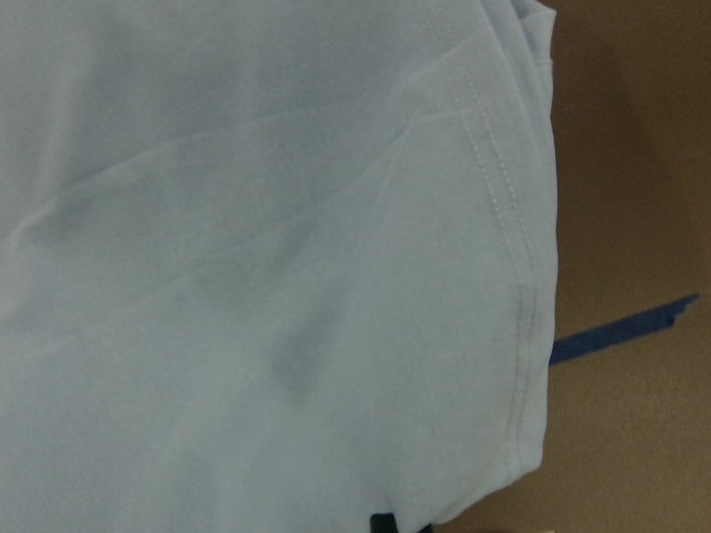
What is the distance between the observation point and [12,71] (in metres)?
0.227

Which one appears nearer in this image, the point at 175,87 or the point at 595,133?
the point at 595,133

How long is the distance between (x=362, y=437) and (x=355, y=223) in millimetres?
89

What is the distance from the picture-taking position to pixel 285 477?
20.8 cm

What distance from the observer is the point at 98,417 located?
0.229 m

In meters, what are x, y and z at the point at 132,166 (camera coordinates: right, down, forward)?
(-0.102, -0.046, 0.238)

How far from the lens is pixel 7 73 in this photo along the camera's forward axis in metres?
0.227

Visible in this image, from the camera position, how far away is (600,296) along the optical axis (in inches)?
8.44

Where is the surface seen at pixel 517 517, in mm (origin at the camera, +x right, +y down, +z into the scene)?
(72, 112, 232)

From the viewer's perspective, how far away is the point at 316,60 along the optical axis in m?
0.224

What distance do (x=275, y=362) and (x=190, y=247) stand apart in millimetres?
66

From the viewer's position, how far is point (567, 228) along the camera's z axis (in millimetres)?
211

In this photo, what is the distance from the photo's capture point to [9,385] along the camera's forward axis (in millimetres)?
227

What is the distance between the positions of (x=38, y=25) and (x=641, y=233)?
0.269 m

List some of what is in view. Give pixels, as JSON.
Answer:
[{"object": "stitched hem", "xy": [503, 197]}]

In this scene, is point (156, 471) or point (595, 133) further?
point (156, 471)

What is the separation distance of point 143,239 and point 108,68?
77 mm
